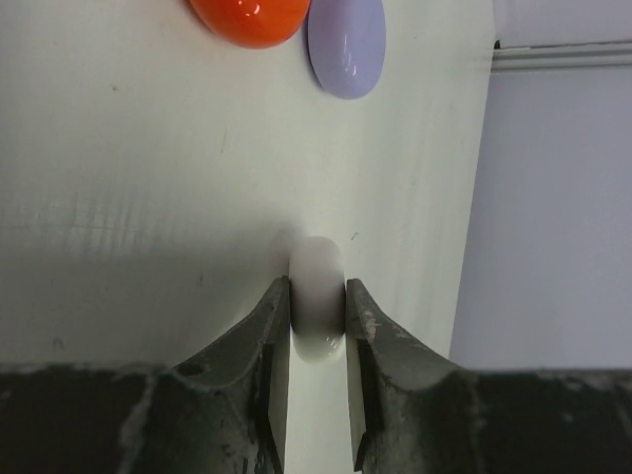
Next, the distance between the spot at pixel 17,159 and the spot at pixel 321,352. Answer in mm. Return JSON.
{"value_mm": 98}
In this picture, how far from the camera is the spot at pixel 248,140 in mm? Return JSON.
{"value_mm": 136}
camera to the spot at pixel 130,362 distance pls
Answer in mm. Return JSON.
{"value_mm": 105}
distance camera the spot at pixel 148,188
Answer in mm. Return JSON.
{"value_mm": 103}
